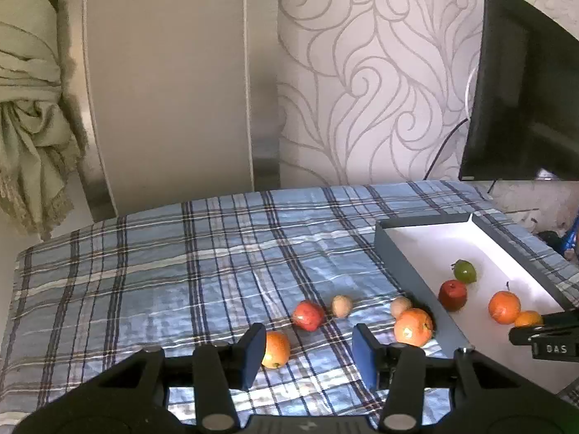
Pick the red fruit at (308,315) as your reference: is the tray at (409,268) to the left or to the right in the frame?
a) left b) right
Answer: b) right
right or left: where does the orange fruit at (276,349) have to go to get to the black TV?
a) right b) left
Answer: a) right
If the black TV were slid to the tray at (409,268), which way would it move in the image, down or up?
a) down b) up
Answer: a) down
Is the red fruit at (308,315) too wide for gripper fingers that max out at 2 in?
a) No b) Yes
Answer: a) No
If the large orange at (413,327) stays put, which way does the black TV go to reach it, right or left?
a) right b) left
Answer: b) left
is the large orange at (413,327) farther from the camera than the black TV or closer? pick one please
a) farther b) closer
Answer: b) closer
